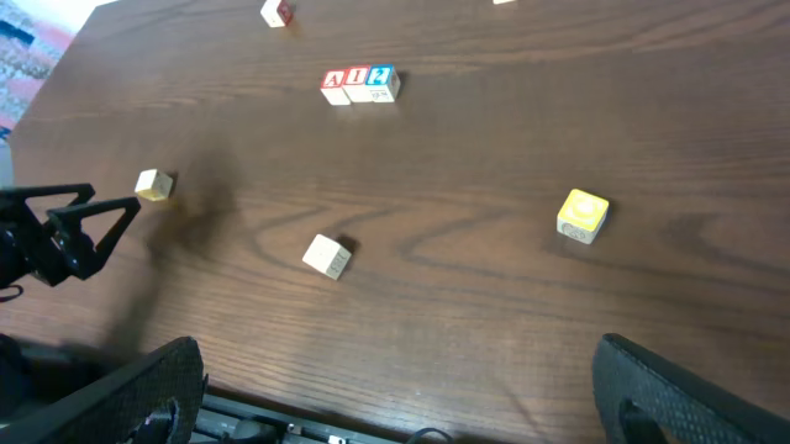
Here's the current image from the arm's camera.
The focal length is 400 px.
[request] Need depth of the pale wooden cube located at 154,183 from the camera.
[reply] Approximately 52.8 cm
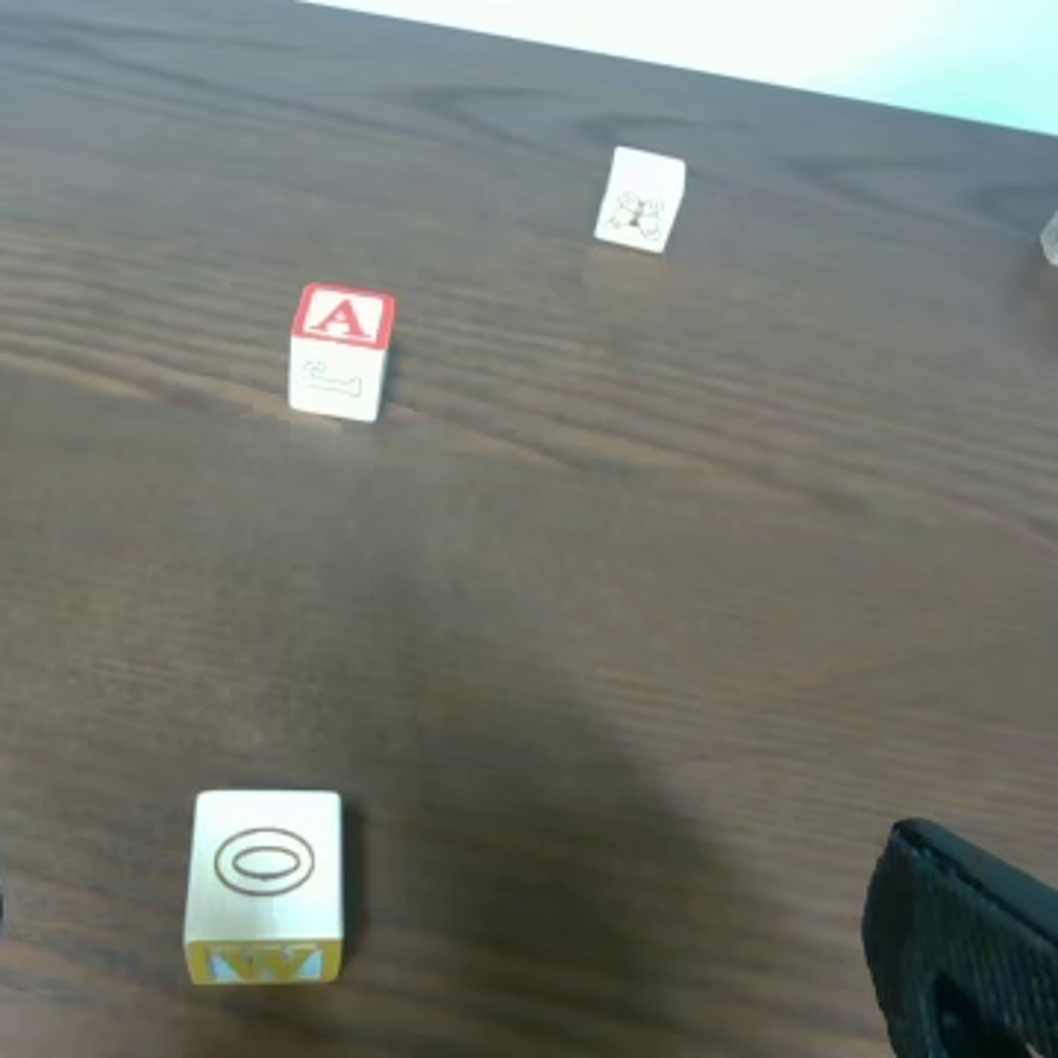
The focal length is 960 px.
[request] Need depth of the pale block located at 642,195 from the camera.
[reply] Approximately 39.4 cm
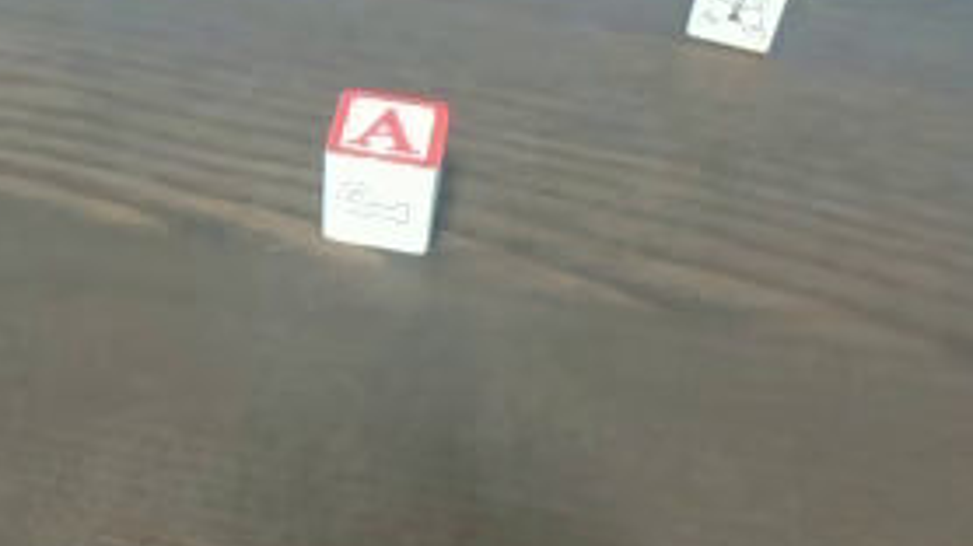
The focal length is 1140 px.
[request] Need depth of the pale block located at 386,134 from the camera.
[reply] Approximately 29.9 cm
